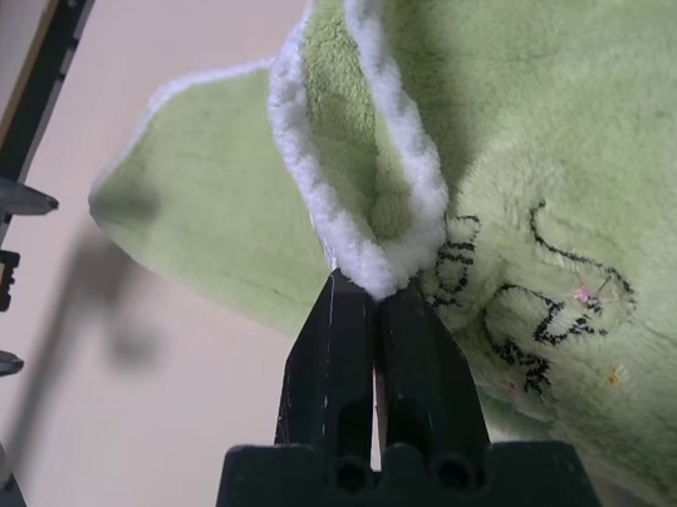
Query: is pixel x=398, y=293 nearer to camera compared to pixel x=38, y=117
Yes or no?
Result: yes
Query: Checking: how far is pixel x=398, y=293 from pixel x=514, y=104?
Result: The actual distance between pixel x=398, y=293 and pixel x=514, y=104 is close to 0.073 m.
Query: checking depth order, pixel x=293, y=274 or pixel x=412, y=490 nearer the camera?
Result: Between pixel x=412, y=490 and pixel x=293, y=274, the nearer to the camera turns out to be pixel x=412, y=490.
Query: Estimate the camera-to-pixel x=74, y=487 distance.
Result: Seen from the camera, pixel x=74, y=487 lies at a depth of 0.282 m.
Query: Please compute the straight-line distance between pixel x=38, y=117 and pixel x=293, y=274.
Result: As the crow flies, pixel x=38, y=117 to pixel x=293, y=274 is 1.420 m.
